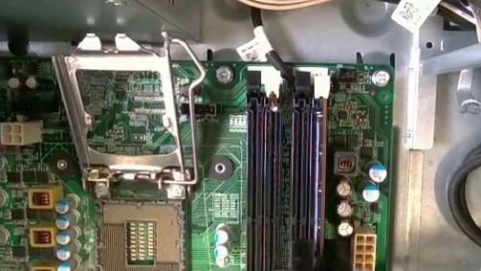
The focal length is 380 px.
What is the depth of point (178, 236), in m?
0.179
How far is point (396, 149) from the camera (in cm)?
18.7
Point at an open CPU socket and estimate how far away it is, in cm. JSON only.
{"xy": [143, 244], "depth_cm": 18.0}
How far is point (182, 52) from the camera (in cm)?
17.7
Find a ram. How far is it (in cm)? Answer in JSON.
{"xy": [318, 178], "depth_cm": 15.8}
